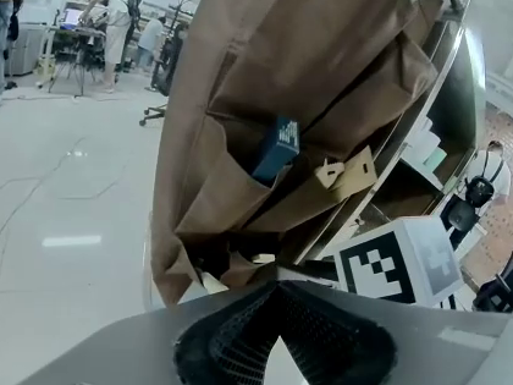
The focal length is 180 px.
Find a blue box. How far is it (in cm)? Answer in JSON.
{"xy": [275, 149], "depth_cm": 13.1}
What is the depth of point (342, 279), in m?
0.134
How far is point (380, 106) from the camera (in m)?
0.183
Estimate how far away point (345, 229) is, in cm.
32.5
